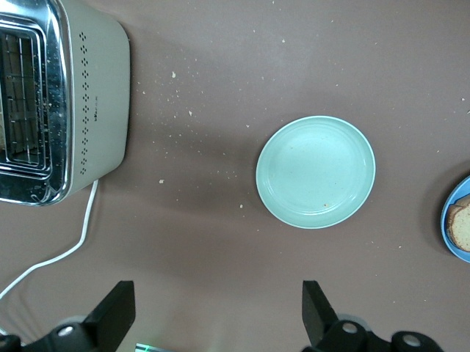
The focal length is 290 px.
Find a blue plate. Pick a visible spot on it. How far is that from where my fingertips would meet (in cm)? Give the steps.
Where the fingertips would meet: at (219, 286), depth ≈ 16.4 cm
Blue plate: at (316, 169), depth ≈ 49.2 cm
Ahead = object depth - fingertip depth = 49.2 - 16.4 = 32.8 cm
Right of the fingertips ≈ 14.6 cm
Down from the fingertips ≈ -8.0 cm
Straight-line distance = √(ahead² + right² + down²) = √(32.8² + 14.6² + (-8.0)²) = 36.8 cm
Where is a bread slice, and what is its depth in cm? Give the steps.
Pixel: (459, 210)
Opposite edges: (458, 200), (458, 247)
Size in the image = 247 - 200 = 47 px
True size ≈ 8.6 cm
Distance from the camera = focal length × true size / size in the image = 290 × 8.6 / 47 = 53.1 cm
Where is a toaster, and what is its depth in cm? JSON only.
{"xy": [66, 61], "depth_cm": 29.1}
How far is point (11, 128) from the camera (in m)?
0.321
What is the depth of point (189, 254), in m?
0.560
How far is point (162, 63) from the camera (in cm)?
45.3
